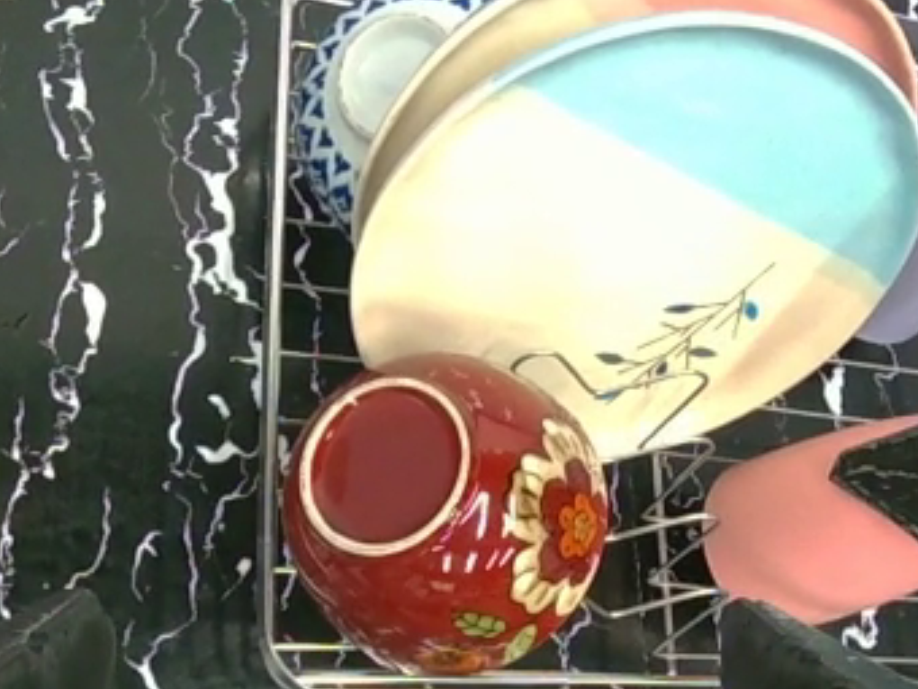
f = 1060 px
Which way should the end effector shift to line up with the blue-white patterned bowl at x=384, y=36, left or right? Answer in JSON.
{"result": "left"}
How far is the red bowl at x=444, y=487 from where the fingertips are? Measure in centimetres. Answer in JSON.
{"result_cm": 17.4}
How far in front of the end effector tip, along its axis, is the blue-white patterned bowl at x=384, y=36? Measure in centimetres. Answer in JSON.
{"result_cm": 29.2}
